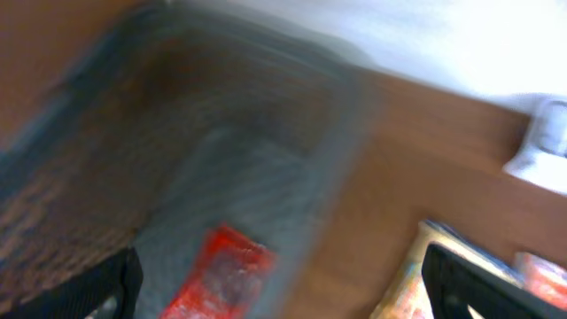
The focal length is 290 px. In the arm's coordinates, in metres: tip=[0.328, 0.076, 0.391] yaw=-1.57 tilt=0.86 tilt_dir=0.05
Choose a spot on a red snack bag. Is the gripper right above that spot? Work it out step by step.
Red snack bag: at (217, 295)
Where the gripper would land: (299, 279)
Error right in the image ≈ -0.129 m
Error up in the image ≈ -0.025 m
Image right, in the arm's axes = (cos(yaw), sin(yaw)) = (cos(-1.57), sin(-1.57)) = (0.001, -1.000)
Image up, in the arm's axes = (-sin(yaw), cos(yaw)) = (1.000, 0.001)
Move = error right × image right + error up × image up = -0.129 × (0.001, -1.000) + (-0.025) × (1.000, 0.001) = (-0.025, 0.129) m
Target = tip + move = (0.328, 0.076) + (-0.025, 0.129) = (0.303, 0.205) m
Distance to move = √((-0.025)² + 0.129²) = 0.131 m
Lined up (within 0.02 m)? 0.131 ≥ 0.02, so no
